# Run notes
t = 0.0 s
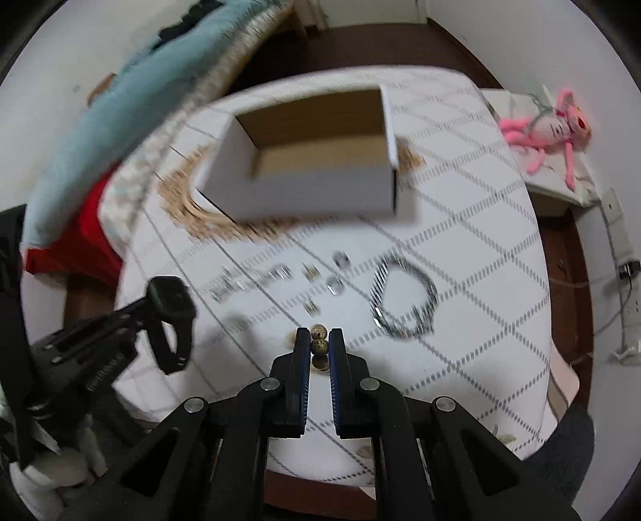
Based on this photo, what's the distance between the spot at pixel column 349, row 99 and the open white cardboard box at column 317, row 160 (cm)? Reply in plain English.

Somewhere around 8.3 cm.

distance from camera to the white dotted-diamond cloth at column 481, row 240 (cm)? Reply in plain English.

I'd estimate 19.6 cm.

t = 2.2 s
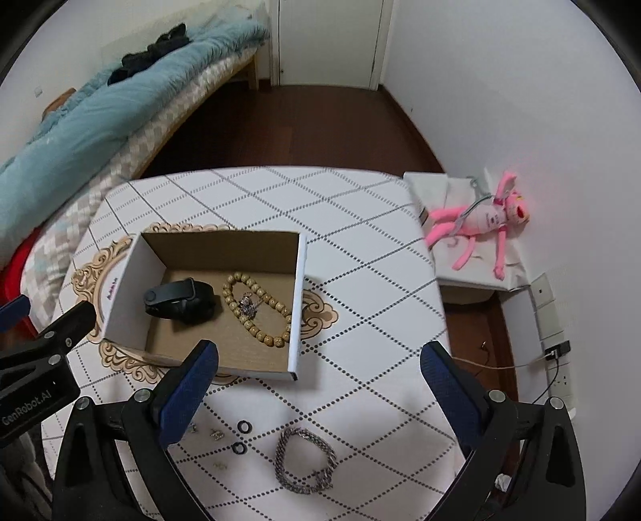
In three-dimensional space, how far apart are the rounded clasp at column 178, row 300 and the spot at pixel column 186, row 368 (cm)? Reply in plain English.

About 14.7 cm.

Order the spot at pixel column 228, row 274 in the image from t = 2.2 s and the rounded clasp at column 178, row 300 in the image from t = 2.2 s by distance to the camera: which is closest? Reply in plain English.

The rounded clasp at column 178, row 300 in the image from t = 2.2 s is nearer the lens.

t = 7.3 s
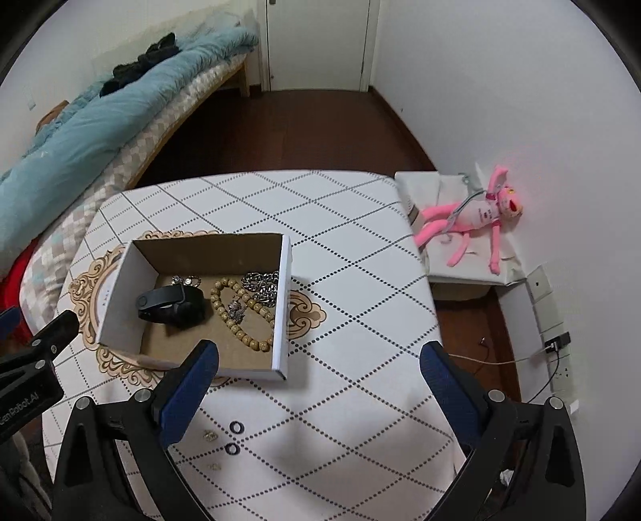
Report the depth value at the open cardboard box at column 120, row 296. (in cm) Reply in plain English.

The depth is 19.1 cm.

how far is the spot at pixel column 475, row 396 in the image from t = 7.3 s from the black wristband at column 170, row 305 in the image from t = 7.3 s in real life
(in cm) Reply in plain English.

Straight line: 24.3 cm.

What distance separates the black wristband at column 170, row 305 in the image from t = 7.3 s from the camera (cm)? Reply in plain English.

Its depth is about 20.7 cm.

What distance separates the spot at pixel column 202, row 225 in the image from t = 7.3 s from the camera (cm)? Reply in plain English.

About 31.3 cm from the camera.

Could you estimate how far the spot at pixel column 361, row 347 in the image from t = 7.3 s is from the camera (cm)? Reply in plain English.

23.8 cm.

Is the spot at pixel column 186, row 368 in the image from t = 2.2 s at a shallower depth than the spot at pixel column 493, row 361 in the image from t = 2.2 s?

Yes.

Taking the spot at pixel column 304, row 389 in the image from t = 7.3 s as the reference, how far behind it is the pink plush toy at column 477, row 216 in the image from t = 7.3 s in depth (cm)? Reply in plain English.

Roughly 38.7 cm.

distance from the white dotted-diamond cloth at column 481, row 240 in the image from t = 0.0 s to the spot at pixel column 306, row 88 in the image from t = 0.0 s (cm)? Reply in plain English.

Roughly 35.5 cm in a straight line.

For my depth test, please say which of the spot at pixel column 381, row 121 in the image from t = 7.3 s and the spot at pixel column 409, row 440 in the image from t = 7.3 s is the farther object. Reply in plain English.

That's the spot at pixel column 381, row 121 in the image from t = 7.3 s.

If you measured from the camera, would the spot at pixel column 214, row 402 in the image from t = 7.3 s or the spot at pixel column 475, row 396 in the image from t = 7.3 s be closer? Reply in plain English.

The spot at pixel column 475, row 396 in the image from t = 7.3 s is the nearer one.

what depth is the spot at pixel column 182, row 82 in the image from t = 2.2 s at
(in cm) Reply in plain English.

Roughly 54.9 cm.

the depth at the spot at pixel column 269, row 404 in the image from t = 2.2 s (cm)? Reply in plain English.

The spot at pixel column 269, row 404 in the image from t = 2.2 s sits about 20.4 cm away.

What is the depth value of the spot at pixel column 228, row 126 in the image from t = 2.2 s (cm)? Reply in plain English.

I'd say 124.9 cm.

